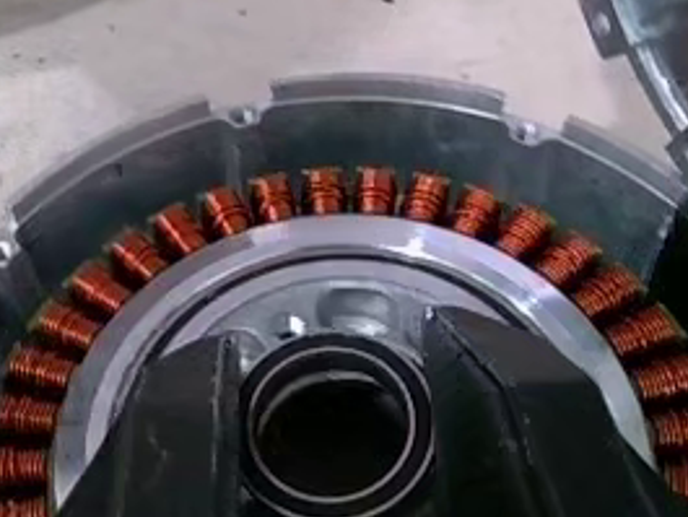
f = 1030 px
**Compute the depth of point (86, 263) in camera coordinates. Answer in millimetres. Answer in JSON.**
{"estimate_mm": 116}

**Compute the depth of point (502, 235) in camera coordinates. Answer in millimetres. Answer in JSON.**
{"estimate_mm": 115}

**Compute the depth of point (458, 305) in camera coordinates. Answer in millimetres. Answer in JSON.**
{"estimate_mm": 108}

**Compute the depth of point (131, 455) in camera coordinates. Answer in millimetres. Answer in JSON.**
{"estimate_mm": 73}

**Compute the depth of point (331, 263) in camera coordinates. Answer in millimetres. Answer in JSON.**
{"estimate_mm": 110}

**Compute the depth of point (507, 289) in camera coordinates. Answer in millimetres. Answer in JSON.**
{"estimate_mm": 108}

